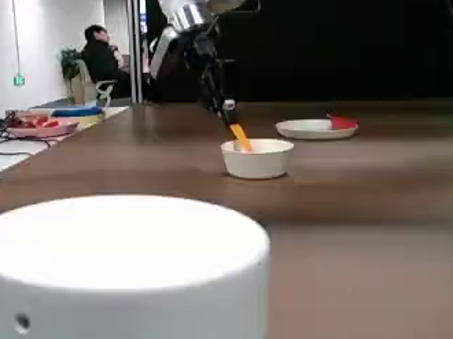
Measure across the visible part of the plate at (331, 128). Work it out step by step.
True size ≈ 17.5 cm
Edge pixels: (276, 128), (357, 128)
Size in pixels = 357 - 276 = 81 px
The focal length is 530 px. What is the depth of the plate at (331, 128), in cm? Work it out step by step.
Distance from the camera = focal length * true size / size in pixels = 530 * 17.5 / 81 = 114.5 cm
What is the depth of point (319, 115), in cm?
148.7
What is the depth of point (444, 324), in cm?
39.6
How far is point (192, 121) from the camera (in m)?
1.480
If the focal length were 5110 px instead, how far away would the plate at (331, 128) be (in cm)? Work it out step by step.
Distance from the camera = focal length * true size / size in pixels = 5110 * 17.5 / 81 = 1104.0 cm
